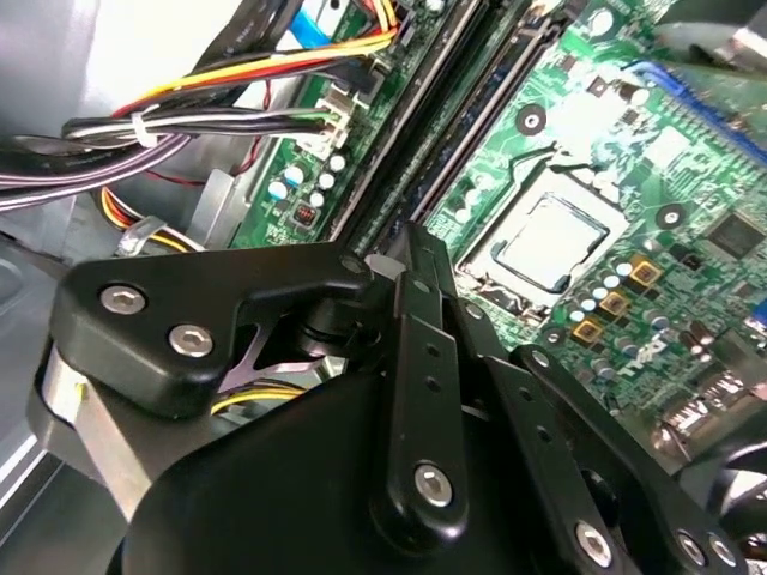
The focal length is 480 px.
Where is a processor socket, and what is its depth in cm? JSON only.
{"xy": [557, 227], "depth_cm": 20.0}
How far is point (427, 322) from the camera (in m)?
0.107
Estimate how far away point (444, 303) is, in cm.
13.3
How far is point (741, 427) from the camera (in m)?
0.191
